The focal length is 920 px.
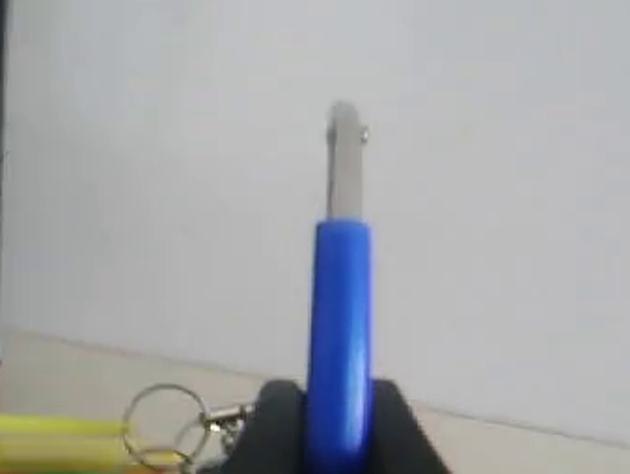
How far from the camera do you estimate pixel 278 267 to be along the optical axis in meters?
0.540

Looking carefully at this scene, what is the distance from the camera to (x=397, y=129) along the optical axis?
0.471 meters

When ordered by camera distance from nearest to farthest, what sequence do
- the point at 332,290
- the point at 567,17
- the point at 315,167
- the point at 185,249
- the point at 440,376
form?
the point at 332,290 < the point at 567,17 < the point at 315,167 < the point at 185,249 < the point at 440,376

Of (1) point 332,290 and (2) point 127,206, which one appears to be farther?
(2) point 127,206

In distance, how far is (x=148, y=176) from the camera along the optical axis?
507mm

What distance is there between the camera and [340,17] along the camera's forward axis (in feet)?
1.425

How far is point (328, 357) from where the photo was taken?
10.2cm

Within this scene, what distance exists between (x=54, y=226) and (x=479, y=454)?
11.80 inches

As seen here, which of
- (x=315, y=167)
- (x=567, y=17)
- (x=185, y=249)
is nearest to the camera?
(x=567, y=17)

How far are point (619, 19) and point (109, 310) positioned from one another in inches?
13.56

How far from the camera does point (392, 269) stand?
0.532 m

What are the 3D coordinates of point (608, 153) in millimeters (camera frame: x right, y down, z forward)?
(150, -42, 467)

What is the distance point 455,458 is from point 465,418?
0.111 feet

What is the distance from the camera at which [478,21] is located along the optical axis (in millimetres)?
428

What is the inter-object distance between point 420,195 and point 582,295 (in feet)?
0.387

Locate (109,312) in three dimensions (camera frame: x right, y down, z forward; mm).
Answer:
(-128, 47, 579)

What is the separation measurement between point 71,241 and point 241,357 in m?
0.131

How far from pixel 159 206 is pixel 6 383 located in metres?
0.150

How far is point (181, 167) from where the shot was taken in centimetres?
50.0

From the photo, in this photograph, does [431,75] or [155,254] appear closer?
[431,75]

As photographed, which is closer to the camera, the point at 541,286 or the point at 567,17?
the point at 567,17

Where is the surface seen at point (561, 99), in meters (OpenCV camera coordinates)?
(0.122, -0.068, 0.450)

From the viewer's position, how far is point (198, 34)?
1.472 feet
